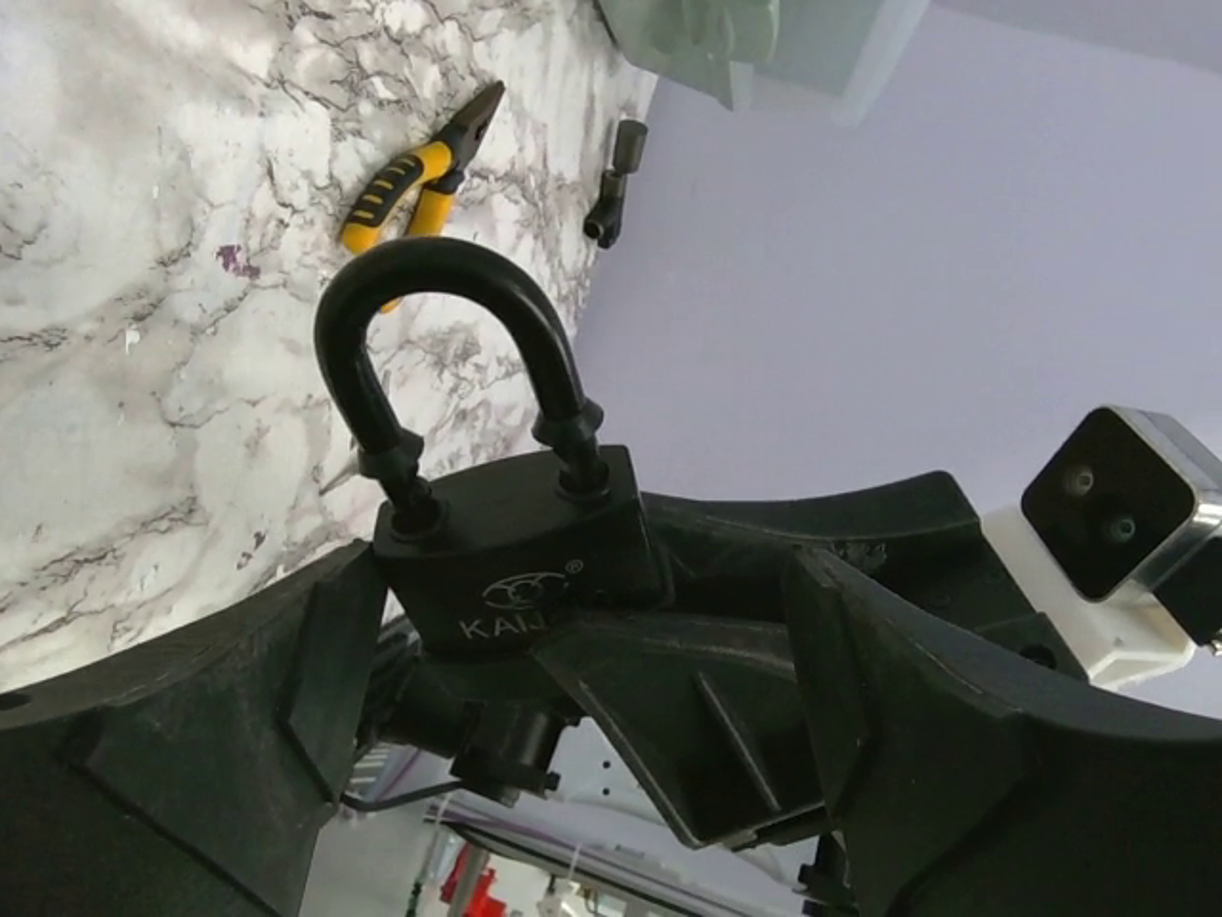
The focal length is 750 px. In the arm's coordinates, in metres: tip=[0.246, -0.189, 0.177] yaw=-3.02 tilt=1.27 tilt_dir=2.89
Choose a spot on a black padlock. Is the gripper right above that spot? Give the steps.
Black padlock: at (503, 549)
Spot straight below the gripper: (583, 562)
Gap right in the picture ≈ -0.005 m
Gap up in the picture ≈ 0.013 m
Picture right, in the arm's axes = (cos(yaw), sin(yaw)) = (cos(-3.02), sin(-3.02)) = (-0.993, -0.121)
Picture up, in the arm's axes = (-sin(yaw), cos(yaw)) = (0.121, -0.993)
Move = gap right * picture right + gap up * picture up = -0.005 * (-0.993, -0.121) + 0.013 * (0.121, -0.993) = (0.007, -0.012) m
Target = tip + move = (0.246, -0.189) + (0.007, -0.012) = (0.253, -0.201) m
Length of the move = sqrt(0.007^2 + (-0.012)^2) = 0.014 m
Lined up (within 0.02 m)? 0.014 < 0.02, so yes
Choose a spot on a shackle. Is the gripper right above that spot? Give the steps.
Shackle: at (396, 268)
Spot straight below the gripper: (583, 562)
Gap right in the picture ≈ 0.019 m (as if seen from straight overhead; perspective puts the point's pixel left of the landing spot)
Gap up in the picture ≈ 0.059 m
Picture right, in the arm's axes = (cos(yaw), sin(yaw)) = (cos(-3.02), sin(-3.02)) = (-0.993, -0.121)
Picture up, in the arm's axes = (-sin(yaw), cos(yaw)) = (0.121, -0.993)
Move = gap right * picture right + gap up * picture up = 0.019 * (-0.993, -0.121) + 0.059 * (0.121, -0.993) = (-0.012, -0.061) m
Target = tip + move = (0.246, -0.189) + (-0.012, -0.061) = (0.234, -0.250) m
Length of the move = sqrt((-0.012)^2 + (-0.061)^2) = 0.062 m
Lined up (within 0.02 m)? 0.062 >= 0.02, so no
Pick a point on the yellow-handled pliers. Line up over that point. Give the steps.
Yellow-handled pliers: at (434, 167)
Spot straight below the gripper: (583, 562)
Gap right in the picture ≈ 0.185 m (as if seen from straight overhead; perspective puts the point's pixel left of the landing spot)
Gap up in the picture ≈ -0.141 m (as if seen from straight overhead; perspective puts the point's pixel above the landing spot)
Picture right, in the arm's axes = (cos(yaw), sin(yaw)) = (cos(-3.02), sin(-3.02)) = (-0.993, -0.121)
Picture up, in the arm's axes = (-sin(yaw), cos(yaw)) = (0.121, -0.993)
Move = gap right * picture right + gap up * picture up = 0.185 * (-0.993, -0.121) + (-0.141) * (0.121, -0.993) = (-0.201, 0.118) m
Target = tip + move = (0.246, -0.189) + (-0.201, 0.118) = (0.045, -0.071) m
Length of the move = sqrt((-0.201)^2 + 0.118^2) = 0.233 m
Already lined up (within 0.02 m)? 0.233 >= 0.02, so no
